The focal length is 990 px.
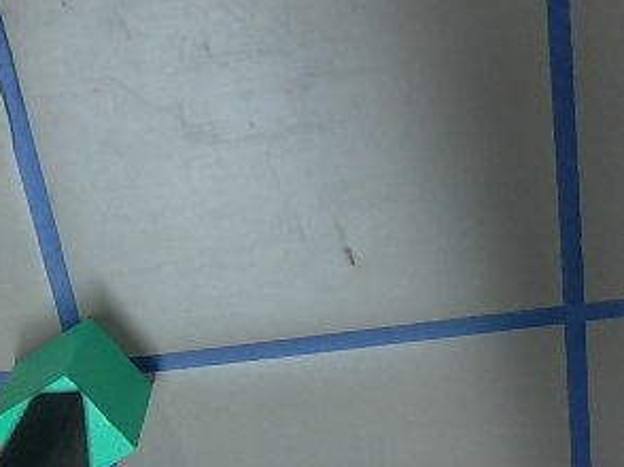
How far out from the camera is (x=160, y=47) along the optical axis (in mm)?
424

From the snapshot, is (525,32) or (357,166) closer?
(525,32)

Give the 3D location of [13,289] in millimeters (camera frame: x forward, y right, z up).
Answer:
(475, -142, -26)

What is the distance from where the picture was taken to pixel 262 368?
0.492 m

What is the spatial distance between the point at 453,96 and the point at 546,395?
163mm

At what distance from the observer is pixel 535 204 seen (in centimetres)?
45.3

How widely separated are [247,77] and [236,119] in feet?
0.066

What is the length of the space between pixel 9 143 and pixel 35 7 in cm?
6.4

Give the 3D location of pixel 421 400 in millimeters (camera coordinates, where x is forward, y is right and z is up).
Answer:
(499, 54, -82)

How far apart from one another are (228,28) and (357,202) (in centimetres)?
9.9

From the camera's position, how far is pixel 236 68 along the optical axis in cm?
42.7

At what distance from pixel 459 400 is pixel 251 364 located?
104mm

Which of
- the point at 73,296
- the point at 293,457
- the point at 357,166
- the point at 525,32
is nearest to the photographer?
the point at 525,32

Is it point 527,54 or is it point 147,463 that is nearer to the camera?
point 527,54

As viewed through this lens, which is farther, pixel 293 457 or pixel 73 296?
pixel 293 457

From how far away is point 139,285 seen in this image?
18.65 inches

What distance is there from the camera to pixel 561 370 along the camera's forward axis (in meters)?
0.490

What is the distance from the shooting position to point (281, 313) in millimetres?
479

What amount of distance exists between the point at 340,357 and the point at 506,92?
0.501 ft

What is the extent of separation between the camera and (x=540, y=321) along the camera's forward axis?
0.479 meters

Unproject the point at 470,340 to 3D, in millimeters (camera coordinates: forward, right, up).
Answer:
(484, 76, -51)

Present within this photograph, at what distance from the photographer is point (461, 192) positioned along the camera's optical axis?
0.451 m

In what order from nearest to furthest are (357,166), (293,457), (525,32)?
(525,32), (357,166), (293,457)
